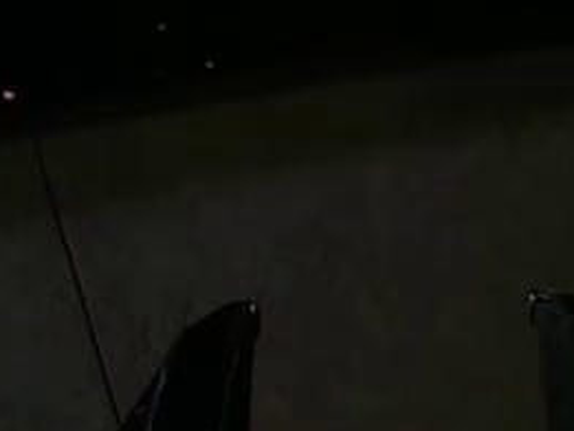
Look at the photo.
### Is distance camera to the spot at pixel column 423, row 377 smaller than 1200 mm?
Yes.

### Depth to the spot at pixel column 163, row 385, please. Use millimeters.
The spot at pixel column 163, row 385 sits about 88 mm away.

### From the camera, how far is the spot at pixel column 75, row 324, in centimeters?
Close to 40.3 cm.

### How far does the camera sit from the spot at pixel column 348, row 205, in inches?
About 15.7 in.

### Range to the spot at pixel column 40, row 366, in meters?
Looks like 0.412 m.

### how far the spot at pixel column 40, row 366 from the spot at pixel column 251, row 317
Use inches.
About 13.3 in, straight-line.

